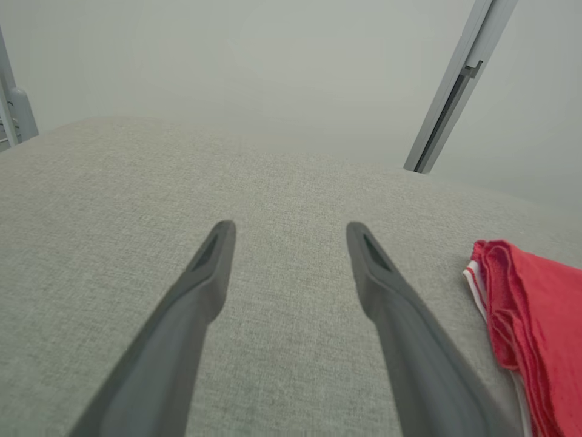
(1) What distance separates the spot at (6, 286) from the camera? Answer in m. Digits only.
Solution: 0.180
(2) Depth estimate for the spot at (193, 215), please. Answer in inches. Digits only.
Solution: 9.9
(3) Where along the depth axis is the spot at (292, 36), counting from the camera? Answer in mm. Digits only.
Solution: 584
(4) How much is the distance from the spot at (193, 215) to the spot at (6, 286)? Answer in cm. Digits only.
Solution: 12.4
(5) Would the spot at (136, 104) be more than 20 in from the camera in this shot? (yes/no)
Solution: yes
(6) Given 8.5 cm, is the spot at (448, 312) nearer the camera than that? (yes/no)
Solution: no
